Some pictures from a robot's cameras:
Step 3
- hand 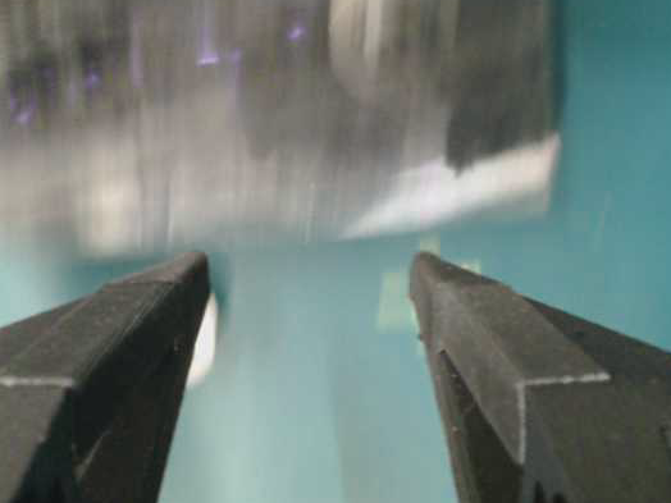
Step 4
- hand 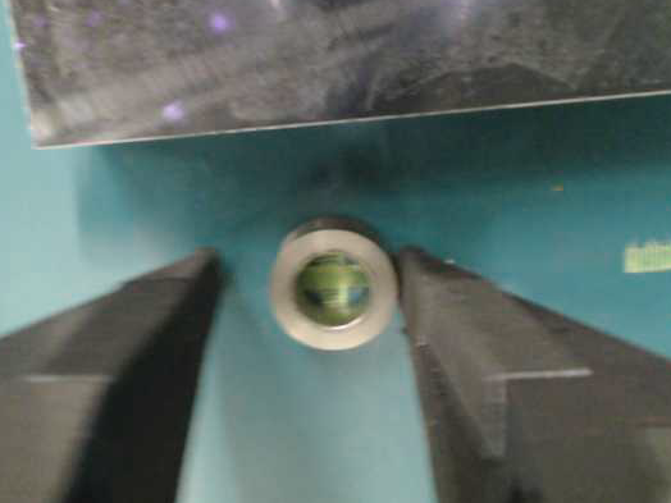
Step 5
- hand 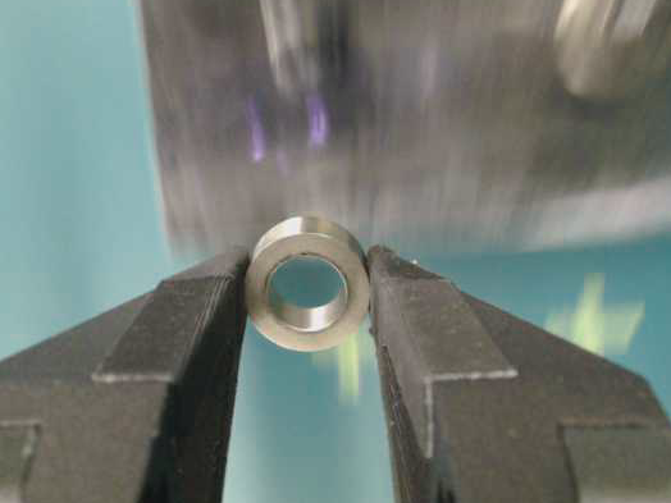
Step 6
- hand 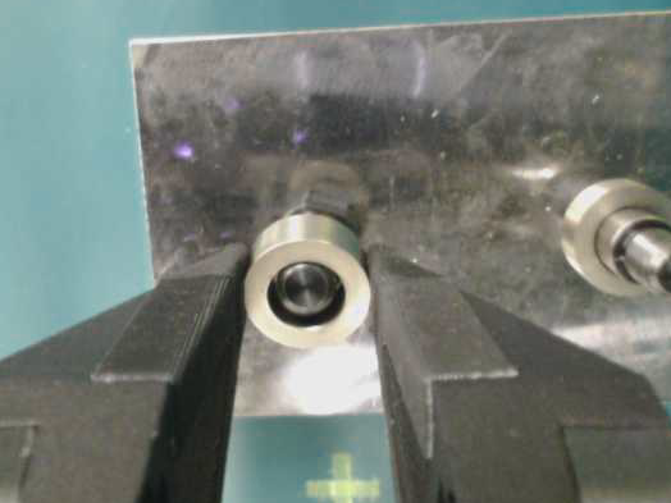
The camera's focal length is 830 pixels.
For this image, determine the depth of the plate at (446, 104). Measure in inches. ~8.1 in
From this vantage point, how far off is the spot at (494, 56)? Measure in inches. ~8.0 in
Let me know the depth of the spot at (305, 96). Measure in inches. ~8.1 in
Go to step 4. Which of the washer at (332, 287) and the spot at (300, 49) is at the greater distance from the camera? The washer at (332, 287)
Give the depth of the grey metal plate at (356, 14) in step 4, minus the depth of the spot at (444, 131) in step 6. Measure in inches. -3.0 in
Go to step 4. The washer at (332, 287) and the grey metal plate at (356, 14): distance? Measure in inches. ~2.4 in
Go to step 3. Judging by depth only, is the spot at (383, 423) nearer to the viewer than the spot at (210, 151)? No
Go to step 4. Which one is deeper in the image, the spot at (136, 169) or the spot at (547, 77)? The spot at (136, 169)
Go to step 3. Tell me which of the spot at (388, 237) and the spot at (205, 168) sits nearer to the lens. The spot at (205, 168)
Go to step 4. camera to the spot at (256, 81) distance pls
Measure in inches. ~5.3 in
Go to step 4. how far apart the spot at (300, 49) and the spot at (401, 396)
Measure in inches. ~3.2 in
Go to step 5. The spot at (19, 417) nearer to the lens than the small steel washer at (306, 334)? Yes
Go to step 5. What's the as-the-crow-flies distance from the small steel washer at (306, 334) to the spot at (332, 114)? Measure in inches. ~3.0 in
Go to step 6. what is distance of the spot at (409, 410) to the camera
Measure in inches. ~4.6 in
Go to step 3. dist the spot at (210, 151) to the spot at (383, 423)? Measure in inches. ~4.0 in
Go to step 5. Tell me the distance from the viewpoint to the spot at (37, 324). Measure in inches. ~10.2 in
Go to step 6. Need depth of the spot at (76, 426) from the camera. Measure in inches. ~3.2 in
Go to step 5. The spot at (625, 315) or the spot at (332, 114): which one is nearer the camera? The spot at (332, 114)
